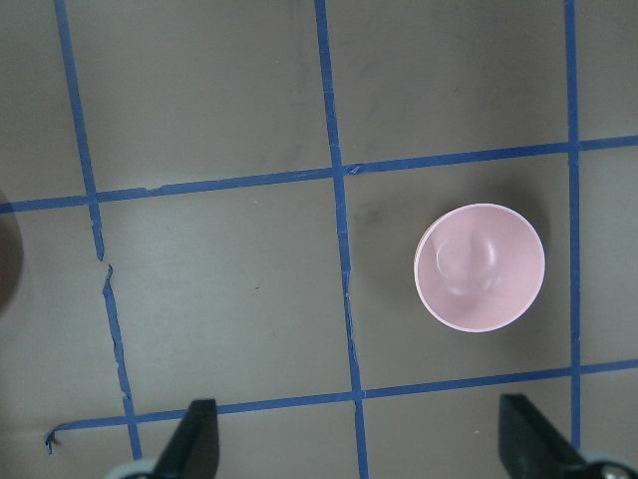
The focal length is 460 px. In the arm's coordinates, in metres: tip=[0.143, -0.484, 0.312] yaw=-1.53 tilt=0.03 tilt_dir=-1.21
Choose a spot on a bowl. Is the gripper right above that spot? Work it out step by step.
Bowl: pixel (479, 258)
Spot straight below the gripper: (327, 268)
Offset right in the image ≈ 0.156 m
Offset up in the image ≈ 0.006 m
Image right, in the arm's axes = (cos(yaw), sin(yaw)) = (cos(-1.53), sin(-1.53)) = (0.041, -0.999)
Image up, in the arm's axes = (-sin(yaw), cos(yaw)) = (0.999, 0.041)
Move = offset right * image right + offset up * image up = 0.156 * (0.041, -0.999) + 0.006 * (0.999, 0.041) = (0.012, -0.156) m
Goal = tip + move = (0.143, -0.484) + (0.012, -0.156) = (0.155, -0.640) m
Length of the move = sqrt(0.012^2 + (-0.156)^2) = 0.156 m
Lined up (within 0.02 m)? 0.156 >= 0.02, so no
